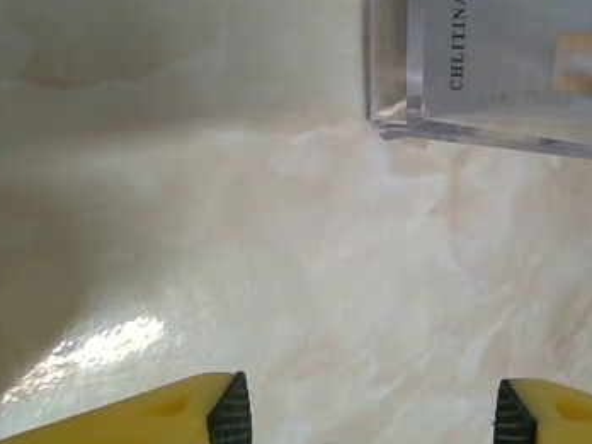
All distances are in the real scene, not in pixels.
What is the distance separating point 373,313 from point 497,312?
61 mm

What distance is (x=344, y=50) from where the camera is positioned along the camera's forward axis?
0.12 metres

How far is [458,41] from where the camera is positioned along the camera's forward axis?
4.63 inches

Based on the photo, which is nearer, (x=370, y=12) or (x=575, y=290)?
(x=370, y=12)

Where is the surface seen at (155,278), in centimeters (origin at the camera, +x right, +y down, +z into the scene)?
(-2.2, 0.9, 10.9)

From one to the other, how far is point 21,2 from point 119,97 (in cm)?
1.8

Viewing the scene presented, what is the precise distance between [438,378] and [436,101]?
9.0 centimetres

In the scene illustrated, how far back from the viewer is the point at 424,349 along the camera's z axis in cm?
17.5

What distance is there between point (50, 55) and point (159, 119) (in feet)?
0.06

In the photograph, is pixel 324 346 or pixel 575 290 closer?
pixel 324 346

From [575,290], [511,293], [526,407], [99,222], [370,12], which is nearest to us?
[526,407]

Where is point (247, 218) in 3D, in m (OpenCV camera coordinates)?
(-0.008, -0.001, 0.118)

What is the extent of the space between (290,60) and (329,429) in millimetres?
87

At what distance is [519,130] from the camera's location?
12.3cm

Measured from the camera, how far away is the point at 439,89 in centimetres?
12.3

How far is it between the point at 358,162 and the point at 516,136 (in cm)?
3.1

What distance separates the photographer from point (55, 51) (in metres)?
0.09

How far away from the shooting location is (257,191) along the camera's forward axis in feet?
0.39

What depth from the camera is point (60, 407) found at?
0.347ft

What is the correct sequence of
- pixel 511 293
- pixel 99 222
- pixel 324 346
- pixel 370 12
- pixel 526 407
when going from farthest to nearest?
pixel 511 293
pixel 324 346
pixel 370 12
pixel 99 222
pixel 526 407

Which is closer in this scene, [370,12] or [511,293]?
[370,12]

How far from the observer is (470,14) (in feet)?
0.38

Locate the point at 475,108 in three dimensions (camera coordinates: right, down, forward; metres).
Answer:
(0.034, -0.022, 0.123)
